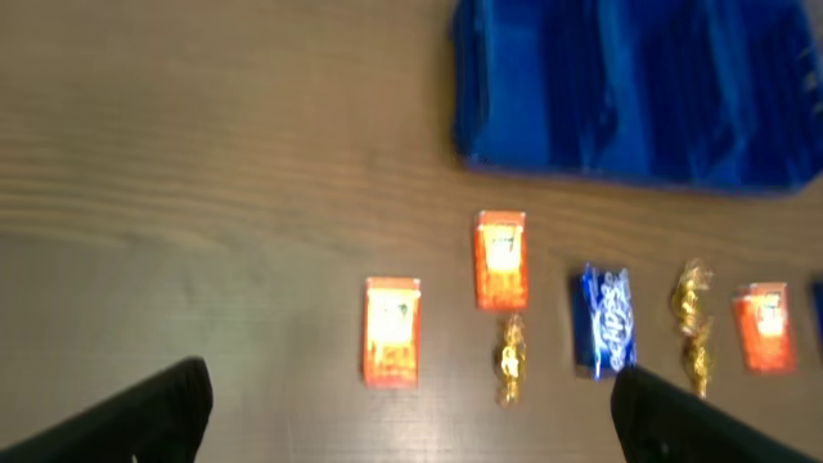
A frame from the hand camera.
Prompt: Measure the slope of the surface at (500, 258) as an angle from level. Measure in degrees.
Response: 9°

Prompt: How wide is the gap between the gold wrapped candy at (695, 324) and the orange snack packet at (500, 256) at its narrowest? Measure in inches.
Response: 5 inches

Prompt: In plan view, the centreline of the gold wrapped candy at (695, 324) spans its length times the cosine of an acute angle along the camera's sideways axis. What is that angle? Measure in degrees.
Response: 77°

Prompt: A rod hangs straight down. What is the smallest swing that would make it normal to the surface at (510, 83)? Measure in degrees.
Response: 1°

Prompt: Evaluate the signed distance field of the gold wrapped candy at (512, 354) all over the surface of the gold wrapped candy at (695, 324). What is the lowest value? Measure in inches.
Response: 6 inches

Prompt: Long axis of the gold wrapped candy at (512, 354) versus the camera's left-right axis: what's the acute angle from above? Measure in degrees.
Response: 78°

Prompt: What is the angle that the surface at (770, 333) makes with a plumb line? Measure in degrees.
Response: 88°

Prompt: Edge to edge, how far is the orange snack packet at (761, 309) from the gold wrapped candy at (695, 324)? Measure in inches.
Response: 1 inch

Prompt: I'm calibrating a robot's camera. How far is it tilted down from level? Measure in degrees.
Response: 70°

